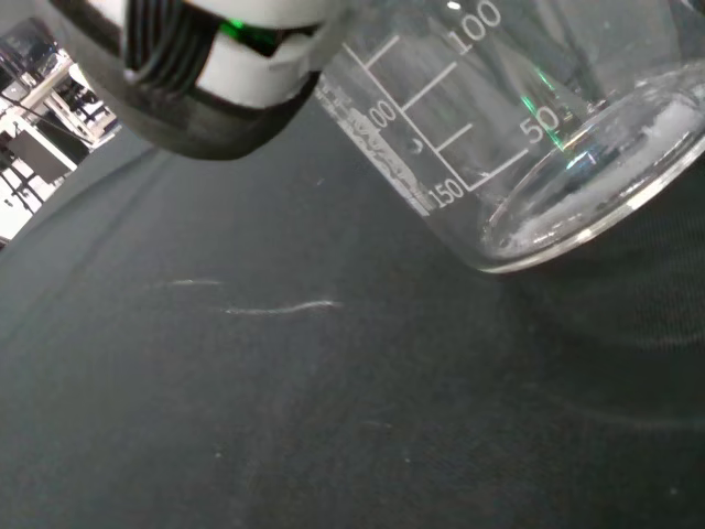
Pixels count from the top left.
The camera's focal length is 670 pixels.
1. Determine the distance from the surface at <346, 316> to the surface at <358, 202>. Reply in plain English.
The Euclidean distance from the surface at <346, 316> to the surface at <358, 202> measures 60 mm.
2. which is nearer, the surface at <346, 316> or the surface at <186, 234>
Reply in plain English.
Between the surface at <346, 316> and the surface at <186, 234>, the one that comes first in depth is the surface at <346, 316>.
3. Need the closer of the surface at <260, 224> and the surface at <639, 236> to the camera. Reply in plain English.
Weighing the surface at <260, 224> against the surface at <639, 236> for camera distance, the nearer is the surface at <639, 236>.
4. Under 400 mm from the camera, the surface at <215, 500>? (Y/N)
Y
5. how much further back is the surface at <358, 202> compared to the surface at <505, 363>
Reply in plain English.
Relative to the camera, the surface at <358, 202> is deeper than the surface at <505, 363> by 97 mm.
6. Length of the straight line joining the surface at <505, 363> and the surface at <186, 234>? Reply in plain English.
The direct distance between the surface at <505, 363> and the surface at <186, 234> works out to 227 mm.
